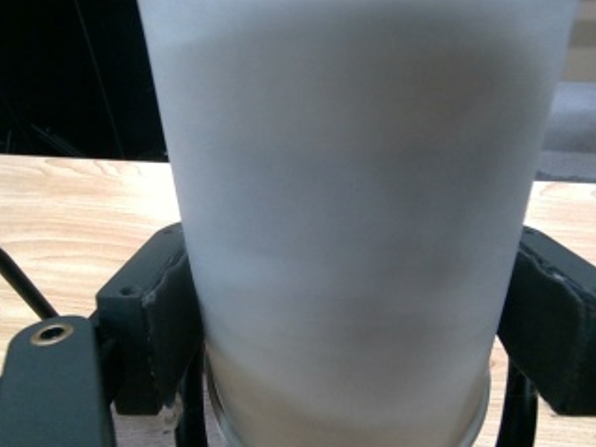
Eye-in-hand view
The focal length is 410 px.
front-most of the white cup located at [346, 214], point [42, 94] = The white cup located at [346, 214]
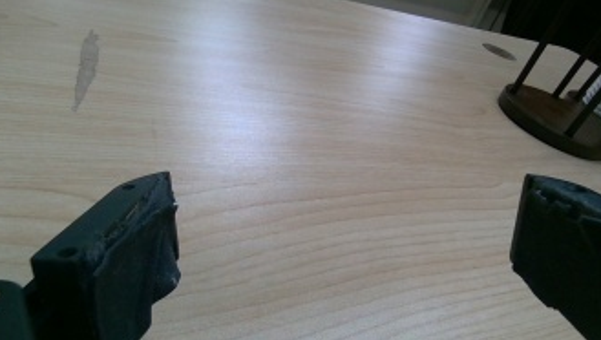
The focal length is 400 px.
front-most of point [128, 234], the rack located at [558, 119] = Point [128, 234]
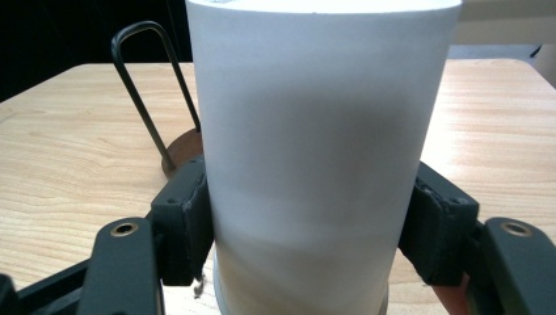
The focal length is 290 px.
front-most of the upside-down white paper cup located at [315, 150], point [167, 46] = The upside-down white paper cup located at [315, 150]
